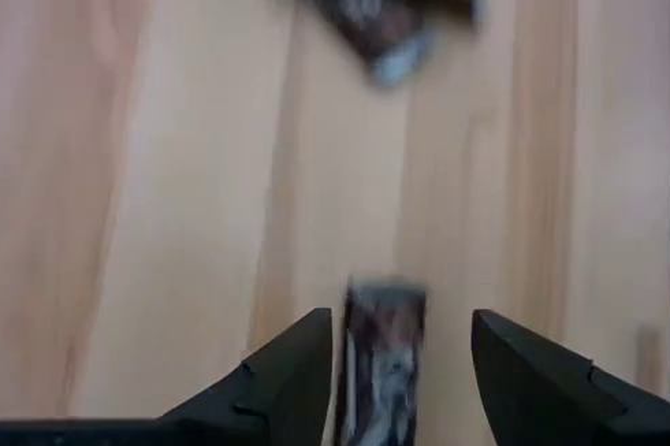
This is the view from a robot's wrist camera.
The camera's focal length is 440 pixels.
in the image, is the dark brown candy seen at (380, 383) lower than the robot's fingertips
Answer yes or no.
Yes
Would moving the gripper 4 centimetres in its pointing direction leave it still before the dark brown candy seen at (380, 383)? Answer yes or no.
No
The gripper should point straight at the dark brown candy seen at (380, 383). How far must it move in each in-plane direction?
Left 0.5 centimetres, down 3.1 centimetres
